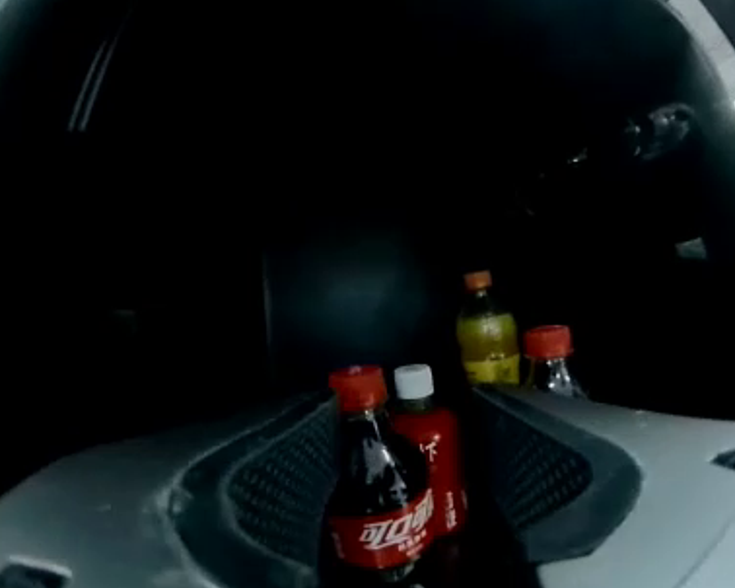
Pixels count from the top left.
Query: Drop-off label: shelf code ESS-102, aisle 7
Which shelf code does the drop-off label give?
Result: Shelf code ESS-102
Query: Now determine: the white cap at column 415, row 382 or the red cap at column 547, row 339, which is farther from the camera? Format: JSON
Result: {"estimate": "white cap"}
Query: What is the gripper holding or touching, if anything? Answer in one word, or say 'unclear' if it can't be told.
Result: Unclear
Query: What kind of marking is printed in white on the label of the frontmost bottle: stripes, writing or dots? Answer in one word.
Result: Writing
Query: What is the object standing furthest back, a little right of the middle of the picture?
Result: It is a bottle of yellowish drink with an orange cap.
